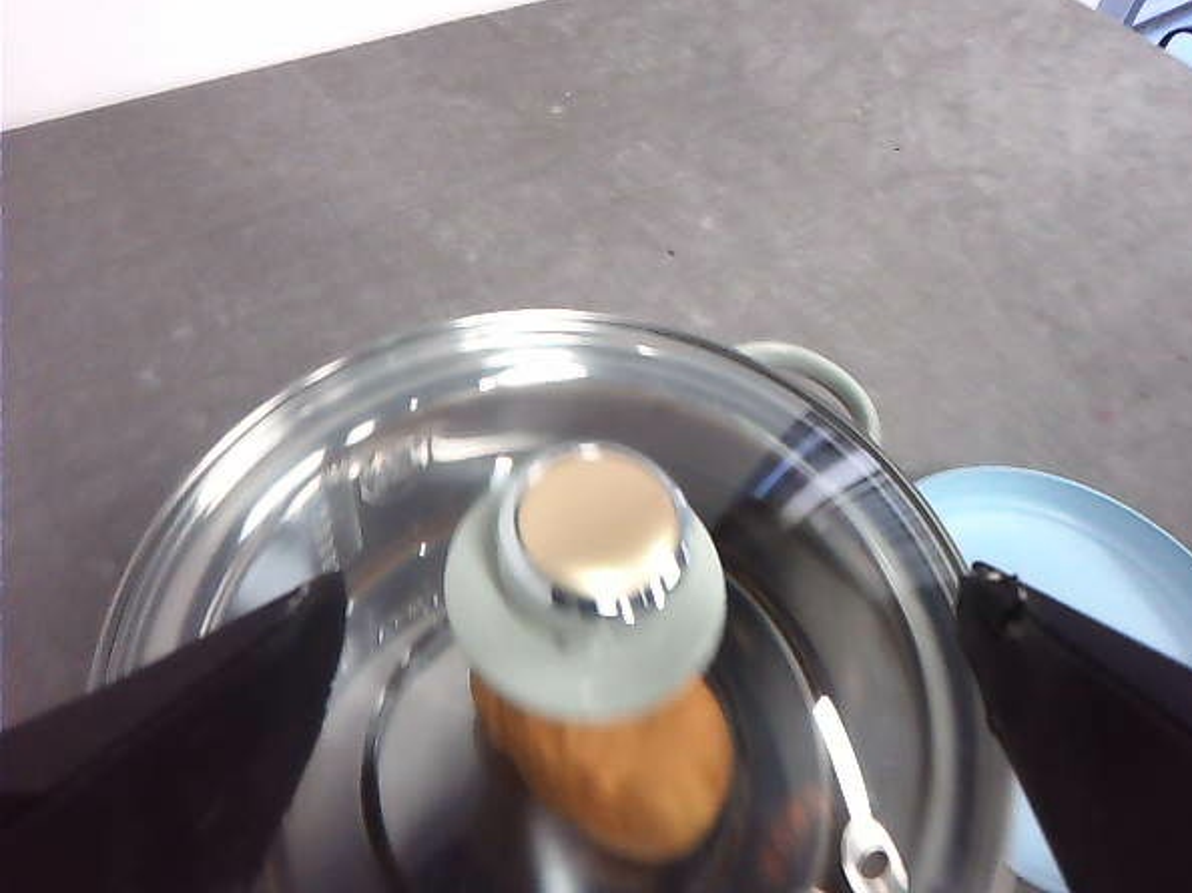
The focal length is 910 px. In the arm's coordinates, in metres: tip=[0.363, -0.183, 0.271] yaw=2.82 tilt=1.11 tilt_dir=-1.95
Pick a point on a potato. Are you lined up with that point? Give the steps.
Potato: pixel (613, 775)
Going straight down, the gripper lands: below the image
Gap right in the image ≈ 0.005 m
Gap up in the image ≈ 0.034 m
Image right, in the arm's axes = (cos(yaw), sin(yaw)) = (cos(2.82), sin(2.82)) = (-0.949, 0.316)
Image up, in the arm's axes = (-sin(yaw), cos(yaw)) = (-0.316, -0.949)
Move = gap right × image right + gap up × image up = 0.005 × (-0.949, 0.316) + 0.034 × (-0.316, -0.949) = (-0.015, -0.031) m
Goal = tip + move = (0.363, -0.183) + (-0.015, -0.031) = (0.348, -0.214) m
Length of the move = √((-0.015)² + (-0.031)²) = 0.034 m
Lined up (within 0.02 m)? 0.034 ≥ 0.02, so no
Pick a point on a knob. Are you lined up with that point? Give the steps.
Knob: pixel (584, 580)
Going straight down, the gripper lands: below the image
Gap right in the image ≈ -0.009 m
Gap up in the image ≈ 0.042 m
Image right, in the arm's axes = (cos(yaw), sin(yaw)) = (cos(2.82), sin(2.82)) = (-0.949, 0.316)
Image up, in the arm's axes = (-sin(yaw), cos(yaw)) = (-0.316, -0.949)
Move = gap right × image right + gap up × image up = -0.009 × (-0.949, 0.316) + 0.042 × (-0.316, -0.949) = (-0.005, -0.043) m
Goal = tip + move = (0.363, -0.183) + (-0.005, -0.043) = (0.358, -0.226) m
Length of the move = √((-0.005)² + (-0.043)²) = 0.043 m
Lined up (within 0.02 m)? 0.043 ≥ 0.02, so no
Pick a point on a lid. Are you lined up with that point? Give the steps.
Lid: pixel (544, 594)
Going straight down, the gripper lands: below the image
Gap right in the image ≈ -0.018 m
Gap up in the image ≈ 0.041 m
Image right, in the arm's axes = (cos(yaw), sin(yaw)) = (cos(2.82), sin(2.82)) = (-0.949, 0.316)
Image up, in the arm's axes = (-sin(yaw), cos(yaw)) = (-0.316, -0.949)
Move = gap right × image right + gap up × image up = -0.018 × (-0.949, 0.316) + 0.041 × (-0.316, -0.949) = (0.004, -0.045) m
Goal = tip + move = (0.363, -0.183) + (0.004, -0.045) = (0.367, -0.228) m
Length of the move = √(0.004² + (-0.045)²) = 0.045 m
Lined up (within 0.02 m)? 0.045 ≥ 0.02, so no
